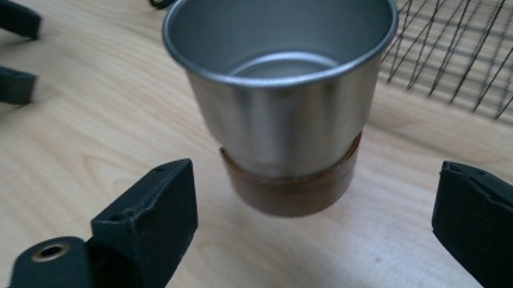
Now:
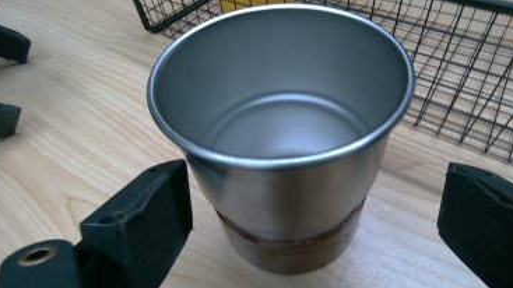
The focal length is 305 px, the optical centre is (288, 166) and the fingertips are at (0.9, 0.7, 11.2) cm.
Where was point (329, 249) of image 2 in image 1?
[326, 189]
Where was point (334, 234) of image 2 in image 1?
[331, 172]
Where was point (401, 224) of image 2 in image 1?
[394, 174]
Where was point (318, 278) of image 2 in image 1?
[317, 222]
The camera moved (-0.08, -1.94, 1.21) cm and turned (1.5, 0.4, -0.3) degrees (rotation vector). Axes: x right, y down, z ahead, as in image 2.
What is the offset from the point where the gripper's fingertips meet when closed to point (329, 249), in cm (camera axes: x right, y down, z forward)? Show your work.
Same point in image 1: (326, 189)
Lens distortion: small
With the camera's turn undone = (326, 189) rotated by (-1.5, -0.4, 0.3) degrees = (324, 197)
Disparity in y = 197 - 249 = -52 px
Pixels from centre = 197 - 166 = 31 px
Depth = (focal length × move down - pixels from centre × move ahead) / disparity = (305 × (-1.94) - 31 × 1.21) / (-52) = (-591.7 - 37.51) / (-52) = -629.21 / (-52) = 12.1 cm
Right of the camera = (x - centre x) × depth / focal length = (329 - 288) × 12.1 / 305 = 1.6 cm
Down from the camera = (y - centre y) × depth / focal length = (249 - 166) × 12.1 / 305 = 3.3 cm
Offset = (right, down, depth) - fingertips = (1.6, 3.3, 12.1) - (0.9, 0.7, 11.2) = (0.7, 2.6, 0.9) cm
Would closing now pinch that exact spot? no
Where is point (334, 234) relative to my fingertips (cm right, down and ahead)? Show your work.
Same point in image 1: (331, 172)
Lens distortion: small
With the camera's turn undone = (331, 172) rotated by (-1.5, -0.4, 0.3) degrees = (329, 180)
Disparity in y = 180 - 234 = -54 px
Pixels from centre = 180 - 166 = 14 px
Depth = (focal length × move down - pixels from centre × move ahead) / disparity = (305 × (-1.94) - 14 × 1.21) / (-54) = (-591.7 - 16.94) / (-54) = -608.64 / (-54) = 11.3 cm
Right of the camera = (x - centre x) × depth / focal length = (334 - 288) × 11.3 / 305 = 1.7 cm
Down from the camera = (y - centre y) × depth / focal length = (234 - 166) × 11.3 / 305 = 2.5 cm
Offset = (right, down, depth) - fingertips = (1.7, 2.5, 11.3) - (0.9, 0.7, 11.2) = (0.8, 1.8, 0.1) cm
Would closing now pinch that exact spot? maybe
